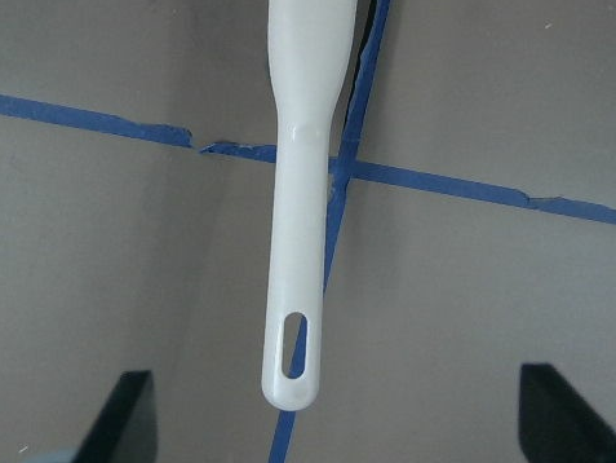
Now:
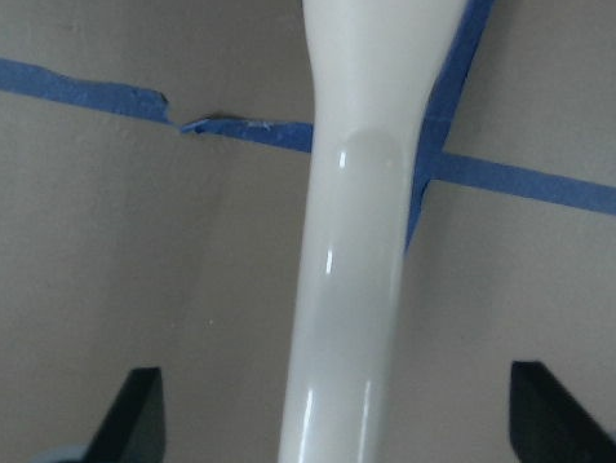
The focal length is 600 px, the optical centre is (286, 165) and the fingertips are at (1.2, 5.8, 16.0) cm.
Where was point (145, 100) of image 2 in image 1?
[178, 134]
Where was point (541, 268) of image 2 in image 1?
[424, 235]
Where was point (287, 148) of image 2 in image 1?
[262, 161]
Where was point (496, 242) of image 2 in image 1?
[394, 218]
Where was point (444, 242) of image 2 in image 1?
[362, 219]
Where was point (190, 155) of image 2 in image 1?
[205, 167]
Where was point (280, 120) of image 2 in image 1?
[258, 144]
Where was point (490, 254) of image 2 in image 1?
[391, 226]
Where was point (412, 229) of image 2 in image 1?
[342, 211]
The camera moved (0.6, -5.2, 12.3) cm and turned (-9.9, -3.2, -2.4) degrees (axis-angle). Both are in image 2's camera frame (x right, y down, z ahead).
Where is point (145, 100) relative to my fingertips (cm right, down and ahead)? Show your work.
In image 1: (178, 134)
Lens distortion: small
Without the rotation = (178, 134) rotated by (9.9, 3.2, 2.4) degrees = (214, 25)
Disparity in y = 25 - 100 = -75 px
Pixels from centre = 25 - 165 = -140 px
Depth = (focal length * move down - pixels from centre * move ahead) / disparity = (600 * (-5.2) - (-140) * 12.3) / (-75) = (-3120 - (-1722)) / (-75) = -1398 / (-75) = 18.6 cm
Right of the camera = (x - centre x) * depth / focal length = (145 - 286) * 18.6 / 600 = -4.4 cm
Down from the camera = (y - centre y) * depth / focal length = (100 - 165) * 18.6 / 600 = -2.0 cm
From the fingertips = (right, down, depth) - fingertips = (-4.4, -2.0, 18.6) - (1.2, 5.8, 16.0) = (-5.6, -7.8, 2.6) cm
Would closing now pinch that exact spot? no
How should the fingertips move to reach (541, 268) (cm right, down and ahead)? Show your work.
In image 1: (424, 235)
Lens distortion: small
Without the rotation = (424, 235) rotated by (9.9, 3.2, 2.4) degrees = (458, 138)
Disparity in y = 138 - 268 = -130 px
Pixels from centre = 138 - 165 = -27 px
Depth = (focal length * move down - pixels from centre * move ahead) / disparity = (600 * (-5.2) - (-27) * 12.3) / (-130) = (-3120 - (-332.1)) / (-130) = -2787.9 / (-130) = 21.4 cm
Right of the camera = (x - centre x) * depth / focal length = (541 - 286) * 21.4 / 600 = 9.1 cm
Down from the camera = (y - centre y) * depth / focal length = (268 - 165) * 21.4 / 600 = 3.7 cm
From the fingertips = (right, down, depth) - fingertips = (9.1, 3.7, 21.4) - (1.2, 5.8, 16.0) = (7.9, -2.1, 5.4) cm
Would closing now pinch that exact spot? no
